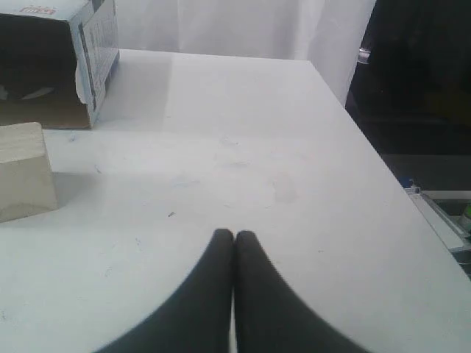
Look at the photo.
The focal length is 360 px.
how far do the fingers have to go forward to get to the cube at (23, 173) About 0.185 meters along the axis.
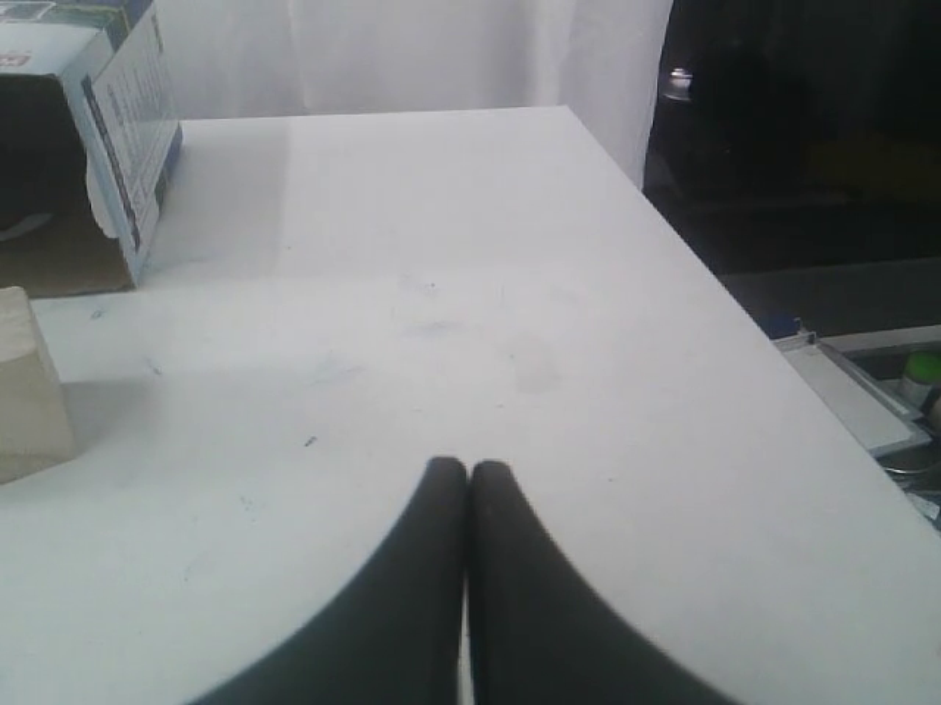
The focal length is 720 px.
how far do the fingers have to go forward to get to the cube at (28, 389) About 0.179 meters along the axis.
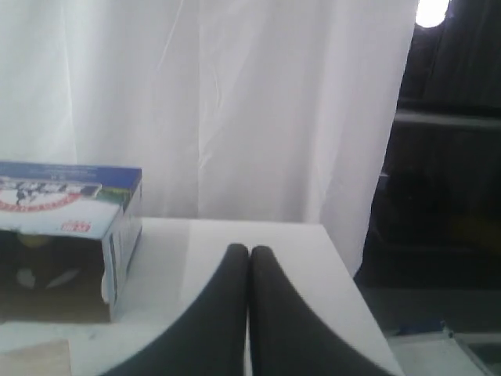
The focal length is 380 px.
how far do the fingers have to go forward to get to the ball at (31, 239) About 0.299 meters along the axis.
